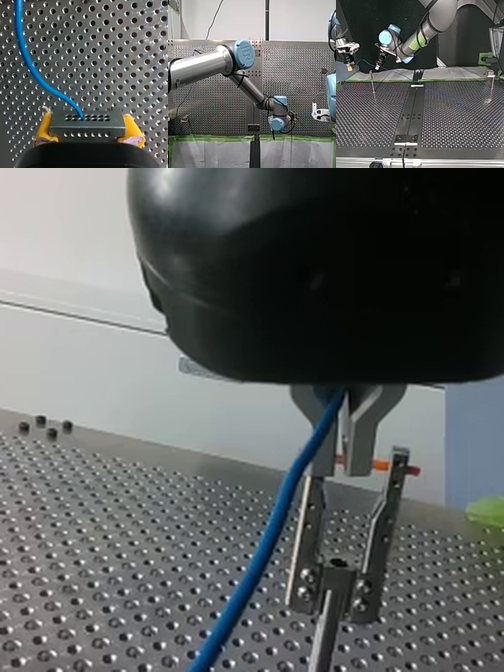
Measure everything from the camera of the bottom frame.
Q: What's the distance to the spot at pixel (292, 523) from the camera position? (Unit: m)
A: Around 0.523 meters
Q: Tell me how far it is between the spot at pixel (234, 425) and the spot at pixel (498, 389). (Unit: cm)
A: Around 44.6 centimeters
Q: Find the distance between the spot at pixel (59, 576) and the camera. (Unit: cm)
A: Around 41.0 centimeters
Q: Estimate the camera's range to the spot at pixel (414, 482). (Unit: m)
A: Around 1.070 meters
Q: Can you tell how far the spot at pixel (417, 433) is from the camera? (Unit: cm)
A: Around 105.0 centimeters
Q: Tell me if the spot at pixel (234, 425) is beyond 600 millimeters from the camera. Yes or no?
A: Yes
